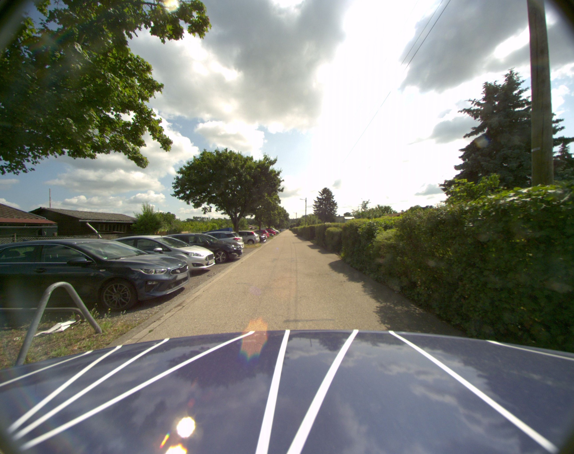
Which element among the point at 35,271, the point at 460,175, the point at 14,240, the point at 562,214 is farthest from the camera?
the point at 460,175

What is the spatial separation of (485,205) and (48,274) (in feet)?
27.8

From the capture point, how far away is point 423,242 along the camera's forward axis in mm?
3424

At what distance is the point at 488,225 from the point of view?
7.79ft

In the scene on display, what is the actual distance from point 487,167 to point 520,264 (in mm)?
17535

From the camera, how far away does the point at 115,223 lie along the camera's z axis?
13.2m

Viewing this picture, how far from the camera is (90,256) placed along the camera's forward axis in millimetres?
5311

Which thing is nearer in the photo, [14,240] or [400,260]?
[400,260]

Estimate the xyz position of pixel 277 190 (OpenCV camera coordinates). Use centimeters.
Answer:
(-84, -298, 1573)

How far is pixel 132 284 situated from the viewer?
3.92 meters

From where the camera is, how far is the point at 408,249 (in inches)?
158

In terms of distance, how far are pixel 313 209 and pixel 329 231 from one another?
67368mm

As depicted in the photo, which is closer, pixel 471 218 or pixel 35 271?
pixel 471 218

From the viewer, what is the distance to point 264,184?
1711 cm

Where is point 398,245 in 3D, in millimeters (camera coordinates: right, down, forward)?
(2399, 340, 4363)

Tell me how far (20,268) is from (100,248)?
1.33 meters

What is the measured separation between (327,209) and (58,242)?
7253cm

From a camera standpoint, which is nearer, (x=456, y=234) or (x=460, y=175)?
(x=456, y=234)

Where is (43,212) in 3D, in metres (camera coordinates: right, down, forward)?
(-13.54, -0.92, 11.18)

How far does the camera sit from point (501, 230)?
229 cm

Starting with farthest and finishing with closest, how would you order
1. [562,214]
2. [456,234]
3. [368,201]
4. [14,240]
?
[368,201] > [14,240] > [456,234] > [562,214]

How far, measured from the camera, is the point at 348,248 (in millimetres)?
8355

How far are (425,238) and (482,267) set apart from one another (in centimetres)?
102
